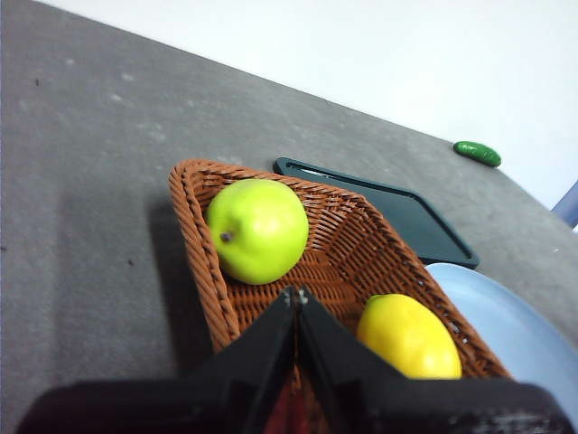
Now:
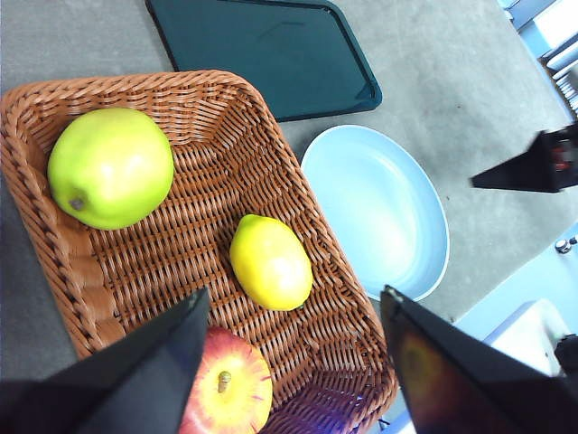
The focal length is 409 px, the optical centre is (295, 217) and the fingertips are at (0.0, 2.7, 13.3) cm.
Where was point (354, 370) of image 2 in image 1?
out of view
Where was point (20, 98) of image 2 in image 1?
[195, 163]
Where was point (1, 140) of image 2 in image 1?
[177, 180]
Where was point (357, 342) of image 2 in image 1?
out of view
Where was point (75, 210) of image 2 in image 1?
[224, 244]
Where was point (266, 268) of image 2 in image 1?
[408, 335]
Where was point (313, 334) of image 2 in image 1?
out of view
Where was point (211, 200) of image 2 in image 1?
[331, 296]
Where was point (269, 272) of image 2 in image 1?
[412, 340]
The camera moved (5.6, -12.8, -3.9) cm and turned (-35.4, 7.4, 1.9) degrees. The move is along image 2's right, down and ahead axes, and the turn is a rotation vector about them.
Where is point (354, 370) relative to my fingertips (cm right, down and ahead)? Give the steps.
Match in image 1: out of view, so can't triangulate
Depth by eye ≈ 32.7 cm
Right of the camera = (x − centre x) × depth ÷ focal length = (354 − 295) × 32.7 ÷ 409 = 4.7 cm
Down from the camera = (y − centre y) × depth ÷ focal length = (370 − 217) × 32.7 ÷ 409 = 12.2 cm
From the fingertips = (right, down, depth) − fingertips = (4.7, 12.2, 32.7) − (0.0, 2.7, 13.3) = (4.7, 9.5, 19.4) cm
Between the fingers? no
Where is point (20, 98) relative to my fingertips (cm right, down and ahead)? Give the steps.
Match in image 1: (195, 163)
Lens distortion: small
Without the rotation = (195, 163) rotated by (35.4, -7.4, -1.9) degrees = (79, -170)
Shift in y = -170 − 98 = -268 px
Pixels from centre = -170 − 217 = -387 px
Depth = (focal length × move down − pixels from centre × move ahead) ÷ shift = (409 × (-12.8) − (-387) × (-3.9)) ÷ (-268) = (-5235.2 − 1509.3) ÷ (-268) = -6744.5 ÷ (-268) = 25.2 cm
Right of the camera = (x − centre x) × depth ÷ focal length = (20 − 295) × 25.2 ÷ 409 = -16.9 cm
Down from the camera = (y − centre y) × depth ÷ focal length = (98 − 217) × 25.2 ÷ 409 = -7.3 cm
From the fingertips = (right, down, depth) − fingertips = (-16.9, -7.3, 25.2) − (0.0, 2.7, 13.3) = (-16.9, -10.0, 11.9) cm
Between the fingers? no
